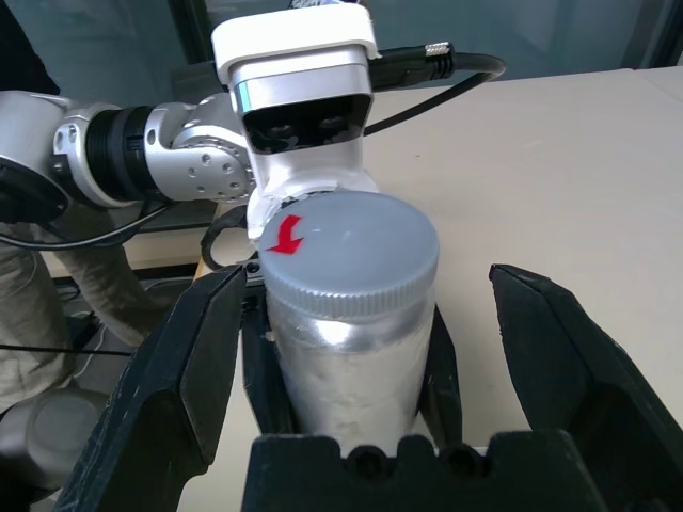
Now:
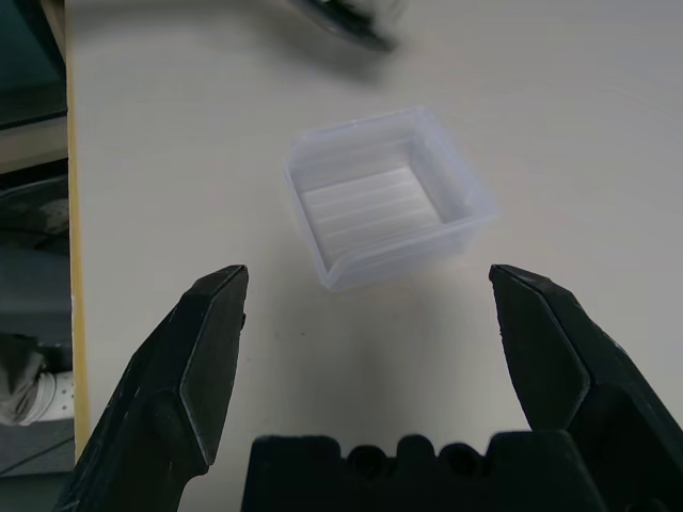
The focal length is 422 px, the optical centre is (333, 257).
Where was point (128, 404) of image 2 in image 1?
on the gripper
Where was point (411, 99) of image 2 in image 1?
hidden
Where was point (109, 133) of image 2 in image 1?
hidden
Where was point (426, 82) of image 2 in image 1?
hidden
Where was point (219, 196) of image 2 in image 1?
hidden
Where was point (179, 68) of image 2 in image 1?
hidden
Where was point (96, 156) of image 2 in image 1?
hidden
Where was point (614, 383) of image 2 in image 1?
on the gripper
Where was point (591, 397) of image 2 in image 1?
on the gripper
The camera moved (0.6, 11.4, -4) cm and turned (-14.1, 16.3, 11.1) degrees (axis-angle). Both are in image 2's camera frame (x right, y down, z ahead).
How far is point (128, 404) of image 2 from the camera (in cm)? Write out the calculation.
Same point in image 1: it moves with the camera, so can't triangulate
Estimated depth ≈ 7.2 cm
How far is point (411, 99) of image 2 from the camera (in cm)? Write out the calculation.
Same point in image 1: hidden, so can't triangulate
Estimated depth ≈ 34.3 cm
